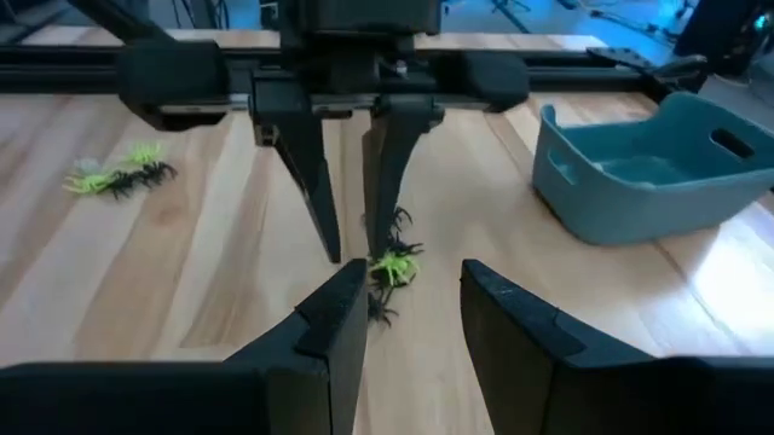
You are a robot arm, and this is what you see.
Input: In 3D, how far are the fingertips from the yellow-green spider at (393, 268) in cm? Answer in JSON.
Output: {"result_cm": 12.6}
